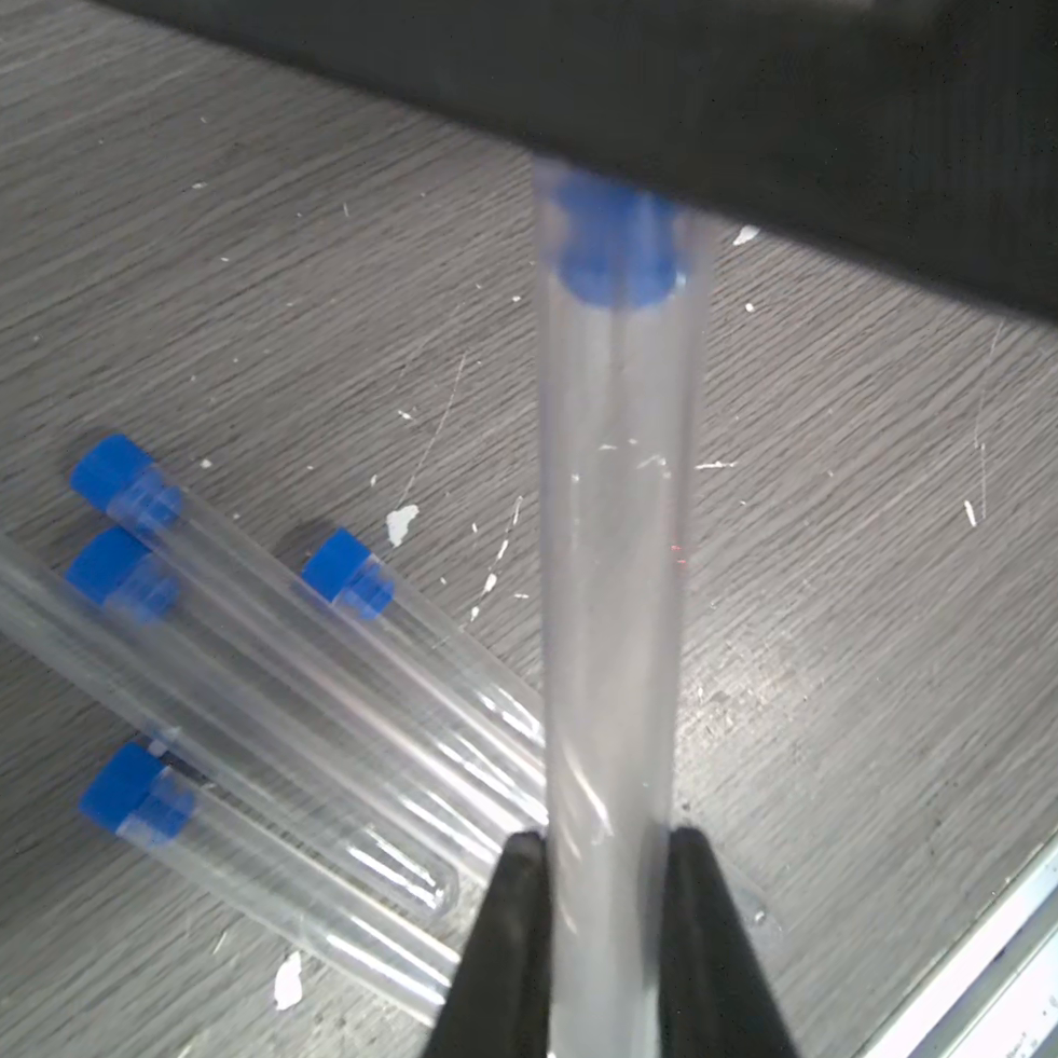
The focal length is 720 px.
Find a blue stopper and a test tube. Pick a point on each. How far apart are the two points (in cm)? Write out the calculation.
Blue stopper: pixel (124, 801), depth ≈ 16.6 cm
Test tube: pixel (189, 828), depth ≈ 17.1 cm
Difference across the image ≈ 1.5 cm
Depth difference = 17.1 - 16.6 = 0.5 cm
Straight-line distance = √(difference across the image² + depth difference²) = √(1.5² + 0.5²) = 1.6 cm
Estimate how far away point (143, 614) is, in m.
0.172
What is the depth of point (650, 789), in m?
0.085
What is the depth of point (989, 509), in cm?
24.9
